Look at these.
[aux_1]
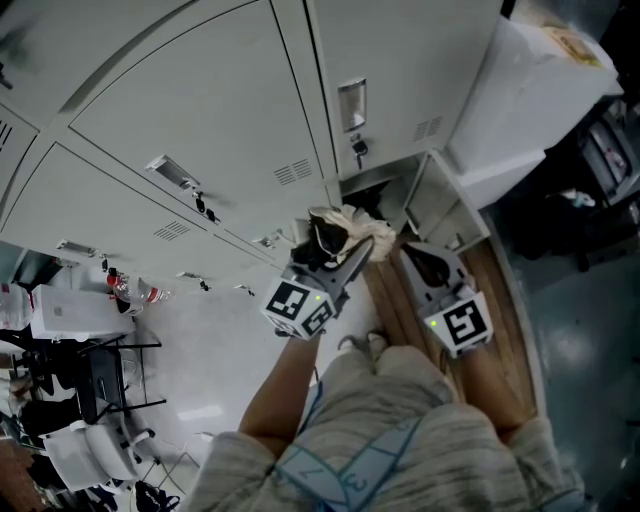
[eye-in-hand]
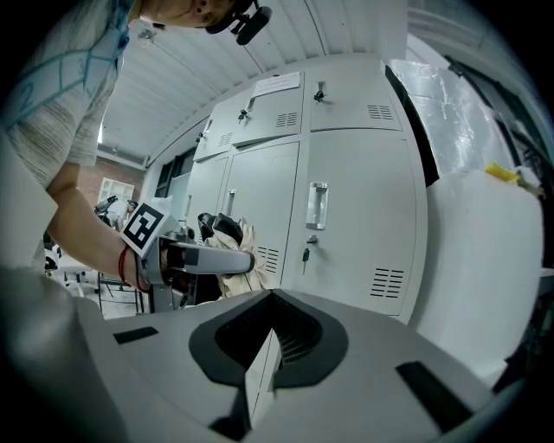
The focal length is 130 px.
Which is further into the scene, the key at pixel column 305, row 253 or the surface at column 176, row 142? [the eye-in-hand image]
surface at column 176, row 142
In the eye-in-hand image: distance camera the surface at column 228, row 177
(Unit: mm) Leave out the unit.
433
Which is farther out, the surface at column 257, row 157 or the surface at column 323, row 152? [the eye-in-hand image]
surface at column 257, row 157
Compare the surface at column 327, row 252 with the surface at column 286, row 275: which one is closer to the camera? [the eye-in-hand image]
surface at column 327, row 252
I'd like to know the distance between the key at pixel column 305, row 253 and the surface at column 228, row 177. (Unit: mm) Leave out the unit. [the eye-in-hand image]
364
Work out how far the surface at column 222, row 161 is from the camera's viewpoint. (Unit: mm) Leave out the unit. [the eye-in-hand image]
461
